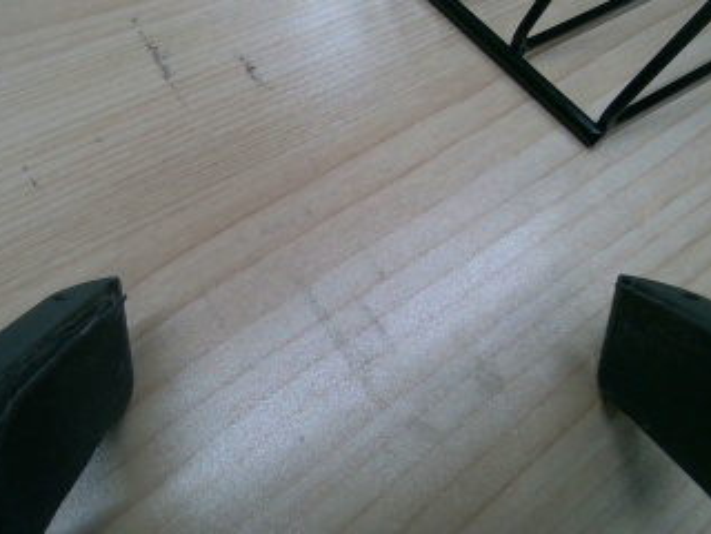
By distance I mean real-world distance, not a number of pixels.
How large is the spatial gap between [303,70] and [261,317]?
75mm

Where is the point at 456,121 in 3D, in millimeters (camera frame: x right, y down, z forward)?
(27, -39, 132)

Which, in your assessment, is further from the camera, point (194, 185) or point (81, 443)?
point (194, 185)

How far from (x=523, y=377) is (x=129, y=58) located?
0.134 meters

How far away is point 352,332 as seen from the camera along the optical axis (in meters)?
0.104

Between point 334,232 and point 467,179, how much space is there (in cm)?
3.7

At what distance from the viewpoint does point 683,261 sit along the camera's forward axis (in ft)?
0.382

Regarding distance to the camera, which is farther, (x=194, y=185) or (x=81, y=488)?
(x=194, y=185)

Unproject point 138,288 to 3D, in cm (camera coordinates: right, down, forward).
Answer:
(-4.9, 0.5, 10.5)

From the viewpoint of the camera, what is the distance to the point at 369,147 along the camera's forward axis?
0.126 meters

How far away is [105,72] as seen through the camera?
13.2 cm

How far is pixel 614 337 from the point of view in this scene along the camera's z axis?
85 millimetres

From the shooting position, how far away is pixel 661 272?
11.5 centimetres

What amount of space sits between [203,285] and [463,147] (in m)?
0.074

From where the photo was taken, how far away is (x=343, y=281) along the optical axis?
109 mm

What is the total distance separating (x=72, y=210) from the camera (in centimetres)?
11.2

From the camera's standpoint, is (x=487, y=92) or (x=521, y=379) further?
(x=487, y=92)
